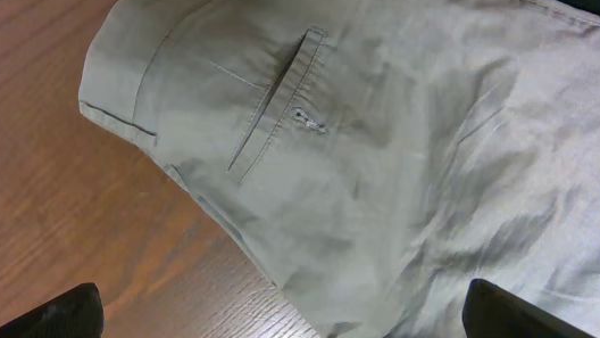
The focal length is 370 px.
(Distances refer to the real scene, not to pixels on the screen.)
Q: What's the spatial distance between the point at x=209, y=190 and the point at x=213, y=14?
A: The distance is about 115 millimeters.
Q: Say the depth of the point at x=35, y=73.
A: Somewhere near 274 millimeters.
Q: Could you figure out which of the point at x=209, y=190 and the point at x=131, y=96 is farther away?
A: The point at x=209, y=190 is farther.
